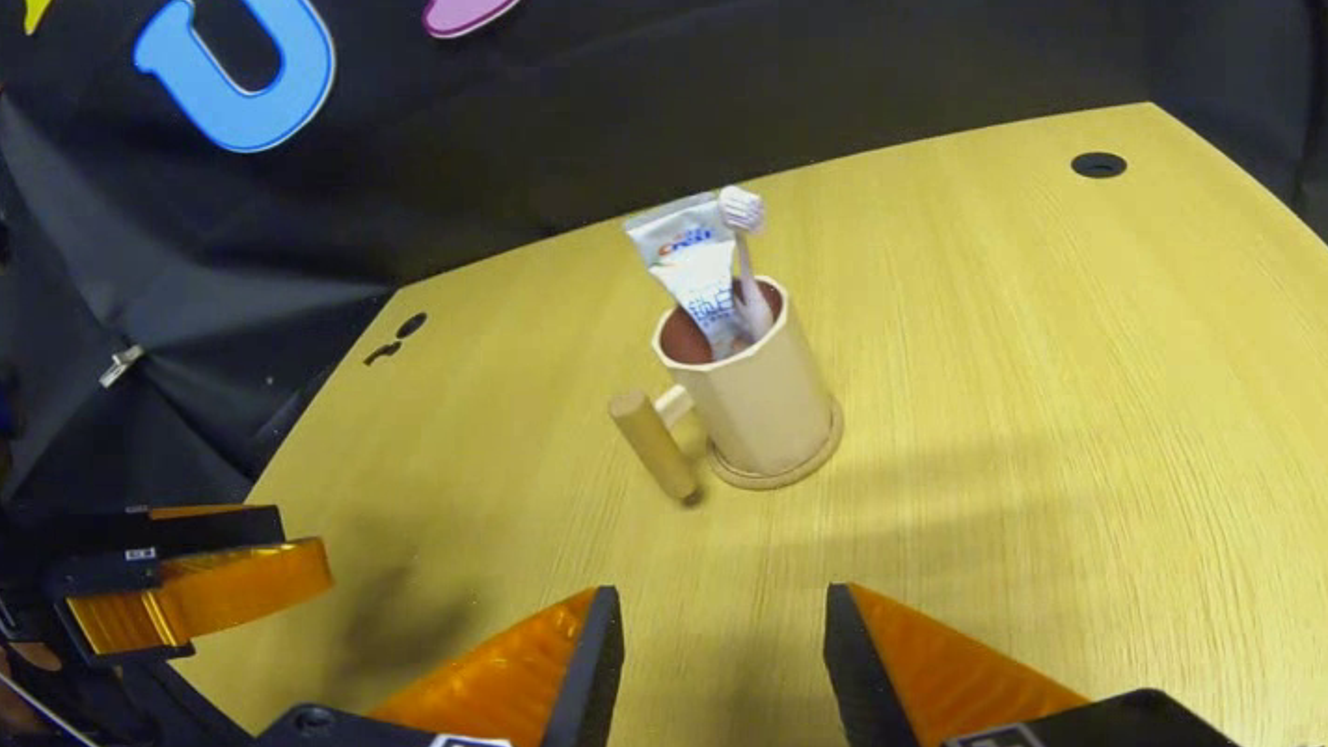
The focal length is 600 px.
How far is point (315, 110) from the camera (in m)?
0.545
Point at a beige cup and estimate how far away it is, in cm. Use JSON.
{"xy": [758, 397], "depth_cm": 30.2}
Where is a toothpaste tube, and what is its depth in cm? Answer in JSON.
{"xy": [684, 239], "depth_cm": 29.7}
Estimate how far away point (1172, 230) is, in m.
0.338
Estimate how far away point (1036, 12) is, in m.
0.426
